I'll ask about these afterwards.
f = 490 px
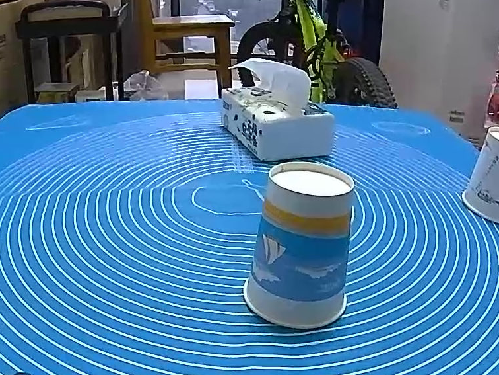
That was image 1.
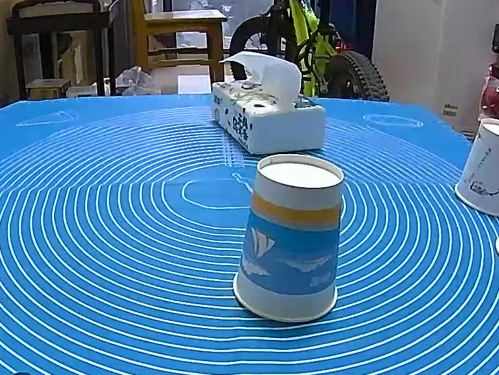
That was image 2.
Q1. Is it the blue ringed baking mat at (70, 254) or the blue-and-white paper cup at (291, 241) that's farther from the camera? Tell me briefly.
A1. The blue ringed baking mat, by depth.

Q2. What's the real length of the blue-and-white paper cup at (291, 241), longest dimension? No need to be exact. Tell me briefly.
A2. close to 10 cm

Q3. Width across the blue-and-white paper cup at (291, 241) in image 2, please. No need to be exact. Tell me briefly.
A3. roughly 5 cm

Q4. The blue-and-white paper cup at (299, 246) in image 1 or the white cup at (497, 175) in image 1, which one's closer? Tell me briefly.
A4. The blue-and-white paper cup, by the look of it.

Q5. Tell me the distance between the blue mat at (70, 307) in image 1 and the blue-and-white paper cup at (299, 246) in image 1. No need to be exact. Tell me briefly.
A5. They're about 15 cm apart.

